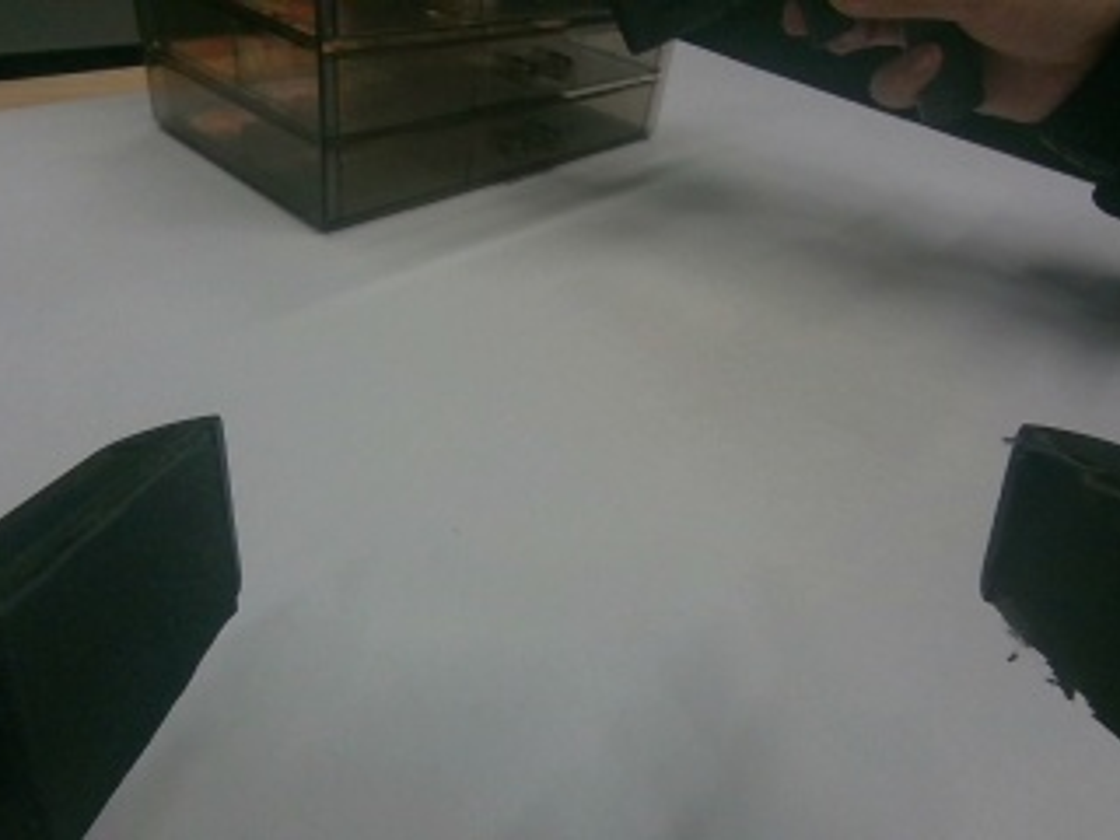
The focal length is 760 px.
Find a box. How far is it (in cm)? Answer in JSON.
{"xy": [407, 106], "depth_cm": 30.5}
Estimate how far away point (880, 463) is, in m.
0.25
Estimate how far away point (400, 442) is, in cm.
22.0
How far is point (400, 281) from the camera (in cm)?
28.8
